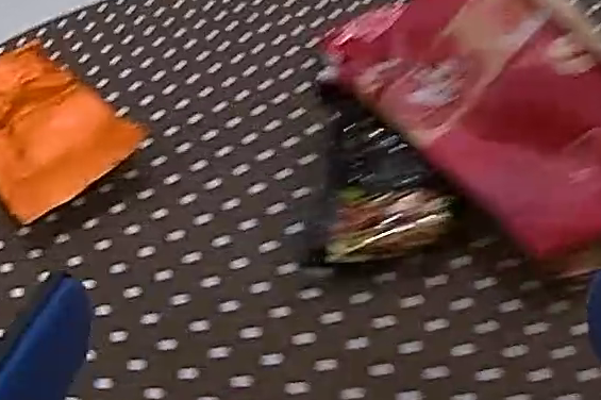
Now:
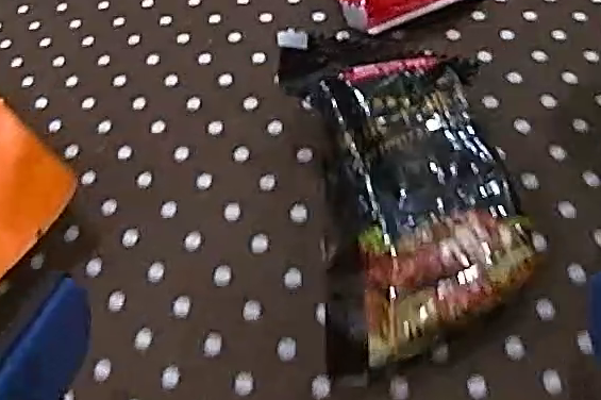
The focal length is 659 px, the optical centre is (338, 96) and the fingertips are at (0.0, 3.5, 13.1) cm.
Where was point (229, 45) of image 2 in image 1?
[235, 101]
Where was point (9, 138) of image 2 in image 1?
[97, 112]
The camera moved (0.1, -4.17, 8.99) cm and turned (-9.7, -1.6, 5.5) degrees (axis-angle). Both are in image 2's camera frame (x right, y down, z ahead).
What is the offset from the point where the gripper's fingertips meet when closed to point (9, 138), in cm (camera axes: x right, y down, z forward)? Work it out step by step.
Match in image 1: (97, 112)
Lens distortion: large, but it has little effect on this depth
Corrected for the turn = (97, 112) rotated by (9.7, 1.6, -5.5) degrees = (113, 23)
Shift in y = 23 − 138 = -115 px
Pixels from centre = 23 − 96 = -73 px
Depth = (focal length × move down − pixels from centre × move ahead) ÷ shift = (659 × (-4.17) − (-73) × 8.99) ÷ (-115) = (-2748.03 − (-656.27)) ÷ (-115) = -2091.76 ÷ (-115) = 18.2 cm
Right of the camera ≈ -10.0 cm
Down from the camera ≈ 1.3 cm
From the fingertips = (right, down, depth) − fingertips = (-10.0, 1.3, 18.2) − (0.0, 3.5, 13.1) = (-10.0, -2.2, 5.1) cm
Is that point where the fingertips would close? no
